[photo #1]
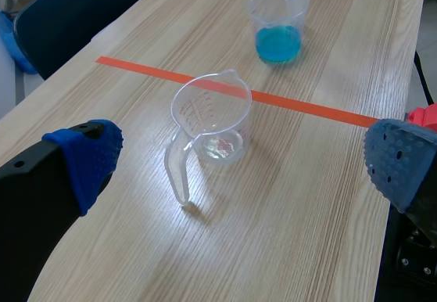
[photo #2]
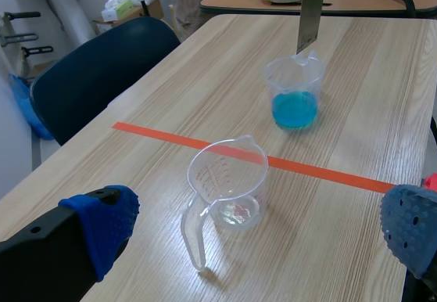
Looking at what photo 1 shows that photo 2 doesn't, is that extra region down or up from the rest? Down.
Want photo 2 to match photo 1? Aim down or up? Down.
